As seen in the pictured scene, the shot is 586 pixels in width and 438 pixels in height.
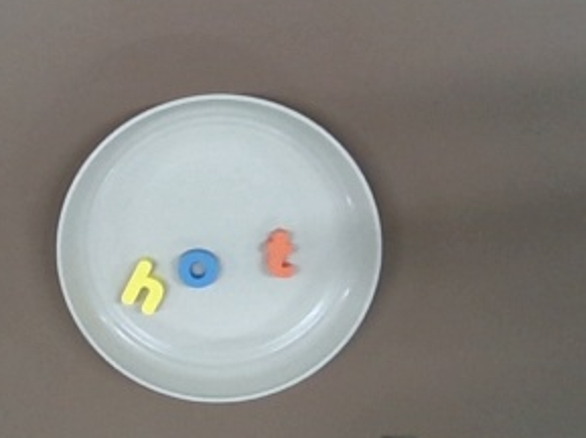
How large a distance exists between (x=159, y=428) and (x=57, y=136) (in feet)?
0.691

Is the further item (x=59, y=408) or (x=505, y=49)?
(x=59, y=408)

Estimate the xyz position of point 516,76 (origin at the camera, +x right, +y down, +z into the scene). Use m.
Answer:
(0.134, -0.087, 0.489)

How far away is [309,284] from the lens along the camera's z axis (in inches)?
20.13

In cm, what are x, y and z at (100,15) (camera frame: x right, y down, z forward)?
(-11.4, -12.1, 45.1)

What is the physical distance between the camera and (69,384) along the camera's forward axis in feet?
1.705

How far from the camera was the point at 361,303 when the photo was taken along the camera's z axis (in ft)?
1.652

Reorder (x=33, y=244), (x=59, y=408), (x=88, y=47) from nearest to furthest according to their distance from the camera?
(x=88, y=47) → (x=33, y=244) → (x=59, y=408)

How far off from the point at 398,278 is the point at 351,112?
0.114 meters

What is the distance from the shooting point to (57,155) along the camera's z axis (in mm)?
473

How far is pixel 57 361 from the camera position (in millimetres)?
514

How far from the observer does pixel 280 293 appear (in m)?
0.512

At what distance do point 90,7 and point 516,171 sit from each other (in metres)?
0.281

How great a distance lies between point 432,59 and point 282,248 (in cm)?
14.7

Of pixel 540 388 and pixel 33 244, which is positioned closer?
pixel 33 244

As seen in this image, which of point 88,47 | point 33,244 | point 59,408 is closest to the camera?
point 88,47

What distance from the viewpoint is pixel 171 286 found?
50.3 cm

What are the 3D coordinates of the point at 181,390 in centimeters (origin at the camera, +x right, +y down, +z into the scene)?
(-7.3, 11.1, 51.0)

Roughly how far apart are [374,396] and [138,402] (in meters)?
0.158

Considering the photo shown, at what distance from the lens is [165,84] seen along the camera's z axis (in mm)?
468

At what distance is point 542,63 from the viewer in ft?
1.602

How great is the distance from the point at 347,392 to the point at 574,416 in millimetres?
157
